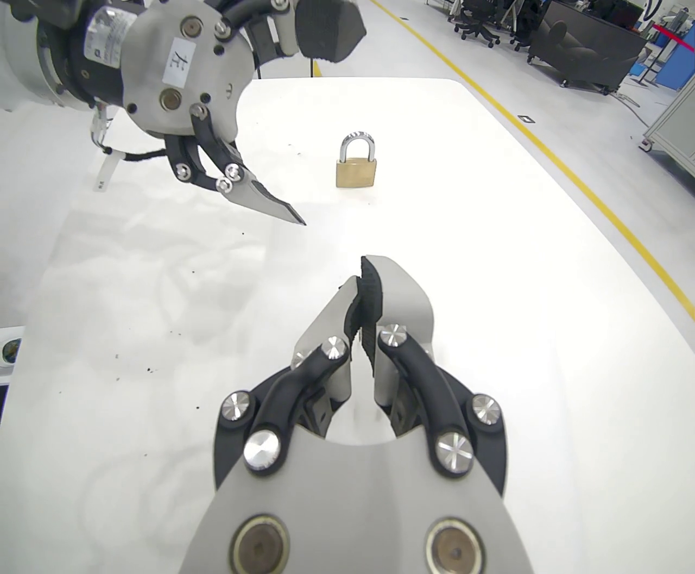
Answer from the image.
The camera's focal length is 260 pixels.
How far apart, point to point, are the spot at x=594, y=124 and the lock at x=356, y=166? Round it.
About 316cm, straight-line.
What's the distance from my viewpoint to the lock at x=356, y=166? Round it.
Roughly 29cm from the viewpoint.
Is the spot at x=442, y=365 or is the spot at x=387, y=211 the farther one from the camera?
The more distant is the spot at x=387, y=211.
Work out how far the spot at x=486, y=99 is from the camera's viewpoint. Round it.
I'd estimate 221cm.
Does the spot at x=168, y=183 appear deeper in the image than the spot at x=624, y=122? (yes/no)
No.
How do the spot at x=594, y=124 and the spot at x=201, y=247 compare, which is closer to the camera?
The spot at x=201, y=247 is closest.
I want to know how far the spot at x=624, y=122 is from the spot at x=486, y=99. Round it.
My estimate is 155cm.
